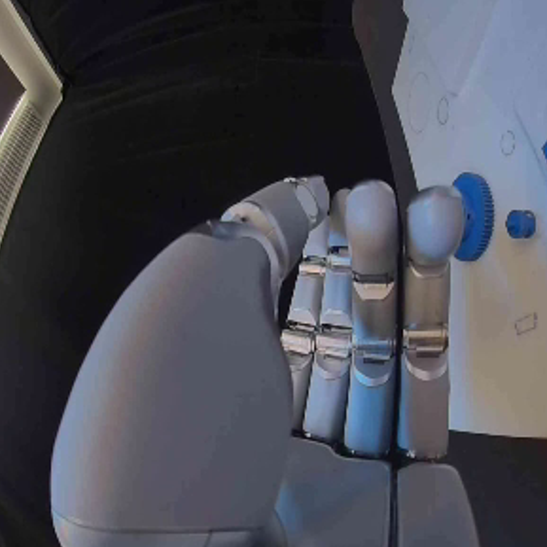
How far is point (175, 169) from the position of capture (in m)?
0.783

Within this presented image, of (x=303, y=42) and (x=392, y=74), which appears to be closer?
(x=392, y=74)

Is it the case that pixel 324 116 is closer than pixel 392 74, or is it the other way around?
pixel 392 74

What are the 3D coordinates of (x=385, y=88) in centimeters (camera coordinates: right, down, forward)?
(17.7, -23.1, 34.4)

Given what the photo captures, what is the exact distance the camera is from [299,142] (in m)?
0.759

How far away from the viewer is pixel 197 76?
0.872 m

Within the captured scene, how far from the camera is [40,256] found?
0.773m

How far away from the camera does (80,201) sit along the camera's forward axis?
2.654ft

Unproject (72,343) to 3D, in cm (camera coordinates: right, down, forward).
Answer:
(-66.7, 18.5, 68.2)

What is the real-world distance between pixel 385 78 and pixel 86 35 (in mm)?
1462

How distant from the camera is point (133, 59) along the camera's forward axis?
95.5 centimetres

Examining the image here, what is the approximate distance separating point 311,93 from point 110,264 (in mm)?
814

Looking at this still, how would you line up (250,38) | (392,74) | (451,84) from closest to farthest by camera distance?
(451,84) → (392,74) → (250,38)

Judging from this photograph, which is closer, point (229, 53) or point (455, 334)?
point (455, 334)

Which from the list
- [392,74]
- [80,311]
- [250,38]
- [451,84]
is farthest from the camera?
[250,38]

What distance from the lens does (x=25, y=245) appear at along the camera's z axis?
2.613ft

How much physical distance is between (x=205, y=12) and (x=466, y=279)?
4.180ft

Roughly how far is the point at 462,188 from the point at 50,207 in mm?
1294

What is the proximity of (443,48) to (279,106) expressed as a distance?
0.692 meters

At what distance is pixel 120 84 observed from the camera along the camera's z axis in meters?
0.933

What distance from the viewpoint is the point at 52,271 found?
75.2 centimetres

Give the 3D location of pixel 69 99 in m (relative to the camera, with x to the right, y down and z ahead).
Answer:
(-1.072, -0.763, 0.982)

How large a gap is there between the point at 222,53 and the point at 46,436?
1351 millimetres
